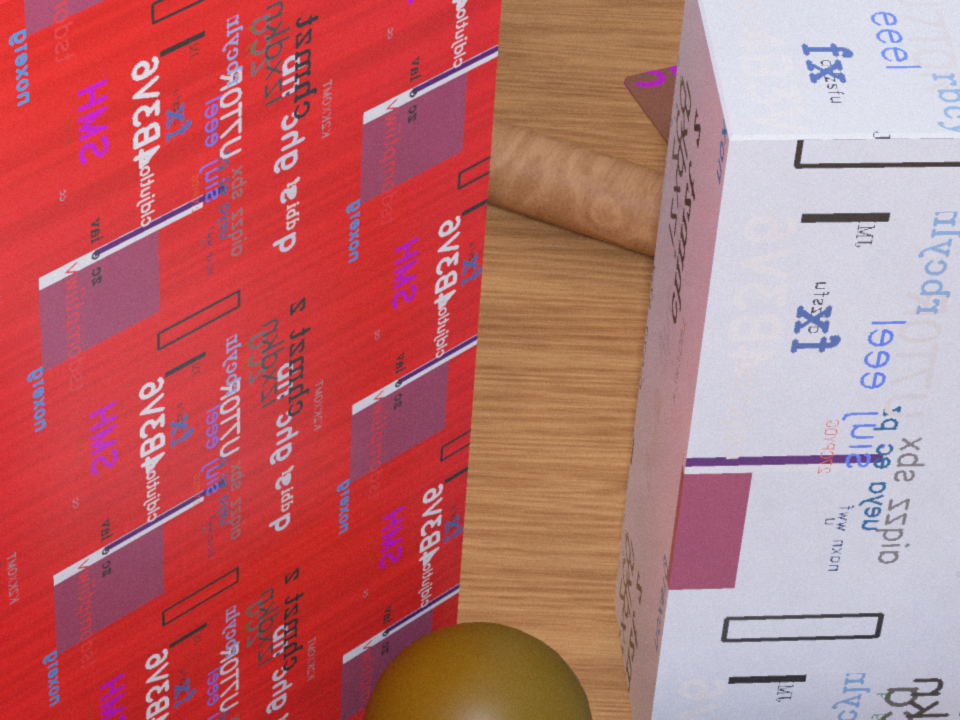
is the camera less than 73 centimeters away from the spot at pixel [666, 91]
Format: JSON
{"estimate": false}
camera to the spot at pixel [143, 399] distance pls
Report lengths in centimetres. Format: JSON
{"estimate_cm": 67.2}
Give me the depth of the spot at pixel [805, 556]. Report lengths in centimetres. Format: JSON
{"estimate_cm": 76.9}
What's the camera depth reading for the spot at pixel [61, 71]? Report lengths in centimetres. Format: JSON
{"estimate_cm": 60.0}
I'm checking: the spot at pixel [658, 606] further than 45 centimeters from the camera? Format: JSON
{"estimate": true}
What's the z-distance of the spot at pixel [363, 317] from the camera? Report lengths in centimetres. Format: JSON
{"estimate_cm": 71.1}
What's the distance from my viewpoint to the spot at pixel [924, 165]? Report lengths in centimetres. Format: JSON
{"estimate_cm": 69.0}
